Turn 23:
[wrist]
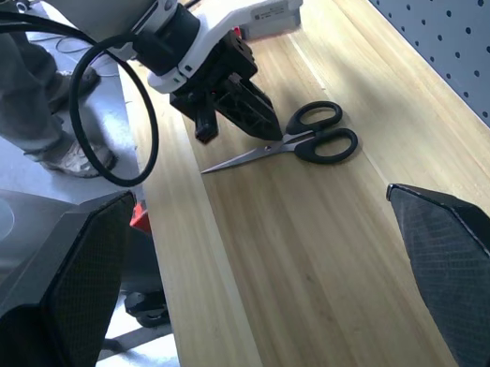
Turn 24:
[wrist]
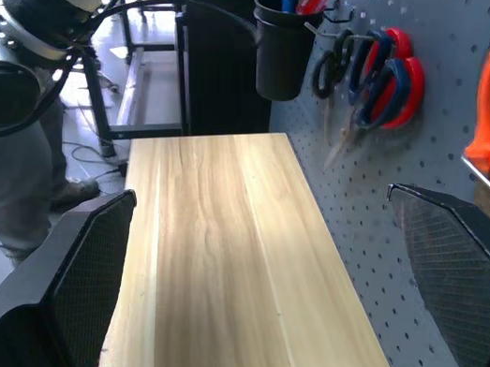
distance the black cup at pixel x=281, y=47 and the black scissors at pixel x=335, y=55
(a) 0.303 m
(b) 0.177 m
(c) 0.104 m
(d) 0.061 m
(d) 0.061 m
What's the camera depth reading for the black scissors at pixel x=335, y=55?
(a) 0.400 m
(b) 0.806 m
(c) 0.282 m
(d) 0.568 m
(a) 0.400 m
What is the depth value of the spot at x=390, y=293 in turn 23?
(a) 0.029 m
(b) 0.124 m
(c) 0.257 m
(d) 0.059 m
(c) 0.257 m
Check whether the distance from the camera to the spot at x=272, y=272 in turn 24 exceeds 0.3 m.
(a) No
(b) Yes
(b) Yes
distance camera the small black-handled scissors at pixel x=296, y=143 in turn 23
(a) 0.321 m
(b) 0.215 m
(a) 0.321 m
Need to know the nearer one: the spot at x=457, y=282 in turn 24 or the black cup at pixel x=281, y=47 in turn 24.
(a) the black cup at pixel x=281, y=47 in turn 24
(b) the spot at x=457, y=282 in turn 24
(b) the spot at x=457, y=282 in turn 24
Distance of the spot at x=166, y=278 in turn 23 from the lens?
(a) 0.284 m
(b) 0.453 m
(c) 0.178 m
(a) 0.284 m
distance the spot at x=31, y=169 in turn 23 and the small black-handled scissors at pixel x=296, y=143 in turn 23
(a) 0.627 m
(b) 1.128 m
(b) 1.128 m
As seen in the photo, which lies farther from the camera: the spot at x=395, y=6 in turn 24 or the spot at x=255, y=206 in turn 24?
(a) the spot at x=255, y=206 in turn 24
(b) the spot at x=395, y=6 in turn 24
(a) the spot at x=255, y=206 in turn 24
